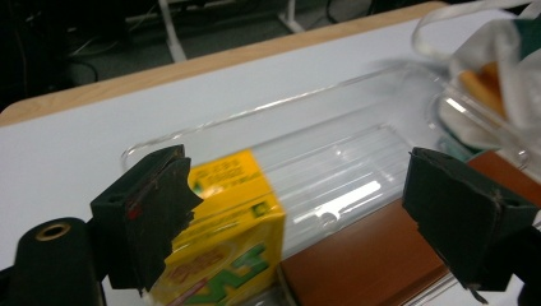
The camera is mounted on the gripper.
**how far away is the spot at pixel (x=505, y=29) from the brown block at (x=371, y=262)
(in inches) Reply in plain English.**
About 11.3 inches, straight-line.

**how far away is the spot at pixel (x=392, y=14) from the spot at pixel (x=82, y=227)
(in inches) Reply in plain English.**
About 25.0 inches, straight-line.

**how far away is the spot at pixel (x=459, y=49) from the spot at pixel (x=368, y=130)
(in inches) Reply in plain English.**
About 5.7 inches, straight-line.

**how far away is the spot at pixel (x=434, y=80) from the spot at pixel (x=491, y=65)
(in inches) Reply in plain English.**
About 3.3 inches, straight-line.

**How far from the camera would you say the spot at pixel (x=82, y=227) is in inches? Reply in plain English.**
About 2.3 inches from the camera.

**How far away from the viewer does the brown block at (x=371, y=262) sit in inches? Reply in plain English.**
It's roughly 6.0 inches from the lens.

**Can you tell how far the spot at pixel (x=459, y=49) is from the camera in inches? Reply in plain English.**
I'd say 12.3 inches.

